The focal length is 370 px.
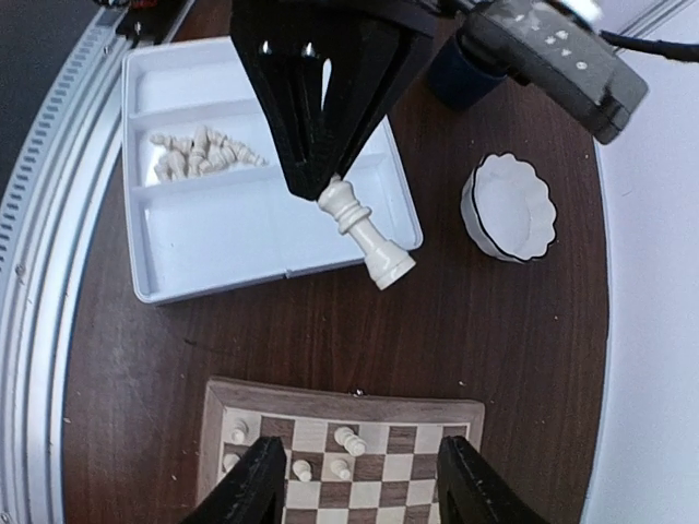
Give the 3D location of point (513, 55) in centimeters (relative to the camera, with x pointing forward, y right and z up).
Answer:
(8.1, 4.2, 5.3)

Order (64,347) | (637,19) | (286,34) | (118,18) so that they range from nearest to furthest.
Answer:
(286,34) < (64,347) < (118,18) < (637,19)

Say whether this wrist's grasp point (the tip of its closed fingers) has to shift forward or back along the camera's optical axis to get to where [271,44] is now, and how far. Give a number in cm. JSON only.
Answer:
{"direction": "forward", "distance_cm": 2.4}

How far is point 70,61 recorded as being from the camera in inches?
12.33

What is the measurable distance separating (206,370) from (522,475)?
40.7 cm

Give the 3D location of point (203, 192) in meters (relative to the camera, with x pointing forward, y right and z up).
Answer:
(0.342, -0.149, 0.066)

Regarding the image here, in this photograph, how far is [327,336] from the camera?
1.172 ft

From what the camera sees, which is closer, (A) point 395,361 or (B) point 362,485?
(B) point 362,485

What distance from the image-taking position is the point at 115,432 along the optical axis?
27.3 cm

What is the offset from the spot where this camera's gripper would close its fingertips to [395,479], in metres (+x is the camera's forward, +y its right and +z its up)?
(0.230, 0.039, -0.165)

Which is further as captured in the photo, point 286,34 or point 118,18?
point 118,18

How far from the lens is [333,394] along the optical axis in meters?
0.329

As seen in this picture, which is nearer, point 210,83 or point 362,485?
point 362,485

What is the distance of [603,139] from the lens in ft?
0.264

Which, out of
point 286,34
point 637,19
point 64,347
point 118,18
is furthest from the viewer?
point 637,19

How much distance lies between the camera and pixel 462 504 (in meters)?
0.066

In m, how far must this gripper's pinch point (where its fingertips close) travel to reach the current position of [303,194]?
0.105

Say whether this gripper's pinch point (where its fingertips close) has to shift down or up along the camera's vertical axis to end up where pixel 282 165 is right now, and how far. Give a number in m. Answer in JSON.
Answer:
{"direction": "up", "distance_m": 0.094}

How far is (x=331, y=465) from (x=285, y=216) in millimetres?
244

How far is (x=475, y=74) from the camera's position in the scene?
1.283 ft

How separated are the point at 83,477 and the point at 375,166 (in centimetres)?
45.5

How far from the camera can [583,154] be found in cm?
55.3

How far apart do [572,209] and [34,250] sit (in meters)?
0.707

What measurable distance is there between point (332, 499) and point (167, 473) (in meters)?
0.160

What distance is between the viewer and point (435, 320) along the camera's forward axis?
39.7cm

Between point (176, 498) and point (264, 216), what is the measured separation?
29.6 centimetres

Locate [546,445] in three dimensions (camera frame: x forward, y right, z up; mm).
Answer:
(414, 260, -254)
